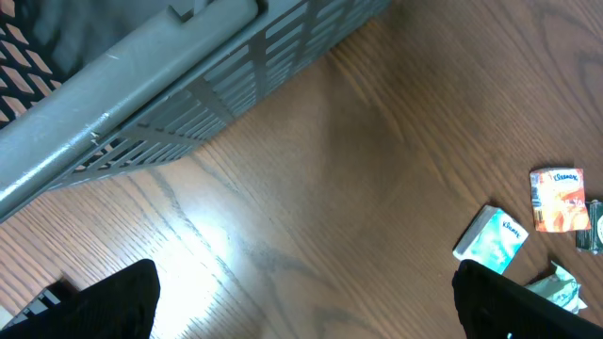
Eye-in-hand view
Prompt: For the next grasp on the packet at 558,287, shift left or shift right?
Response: right

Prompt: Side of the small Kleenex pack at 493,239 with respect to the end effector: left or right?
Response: right

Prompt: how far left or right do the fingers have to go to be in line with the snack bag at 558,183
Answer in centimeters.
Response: 29.7 to the right

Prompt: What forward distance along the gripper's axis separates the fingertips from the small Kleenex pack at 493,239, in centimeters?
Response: 20.6

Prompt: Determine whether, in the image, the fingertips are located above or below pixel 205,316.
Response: Above

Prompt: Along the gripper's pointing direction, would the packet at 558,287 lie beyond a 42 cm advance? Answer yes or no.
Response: No

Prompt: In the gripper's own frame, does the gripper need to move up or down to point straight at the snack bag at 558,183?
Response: down

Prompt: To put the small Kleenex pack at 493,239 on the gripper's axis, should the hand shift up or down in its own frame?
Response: down

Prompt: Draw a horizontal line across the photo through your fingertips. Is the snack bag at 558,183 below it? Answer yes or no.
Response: No

